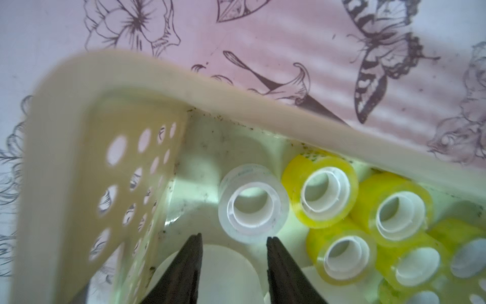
Along the gripper's forward direction, how far do the fingertips have left to the yellow rolls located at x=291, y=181 in centimetres? Reply in plain English. -> The remaining forward travel before the fingers are even with the yellow rolls is 3.2 cm.
Relative to the gripper's current aim, how far over and up or down is the yellow rolls in centimetres? Reply in plain English. -> The horizontal and vertical correction to target the yellow rolls is 3.8 cm to the right and 1.7 cm up.
Would the tool's pointing direction hit within 5 cm of the small colourless roll? -> Yep.
What's the camera's distance to the small colourless roll in centimetres? Reply in plain English. -> The camera depth at the small colourless roll is 12.8 cm.
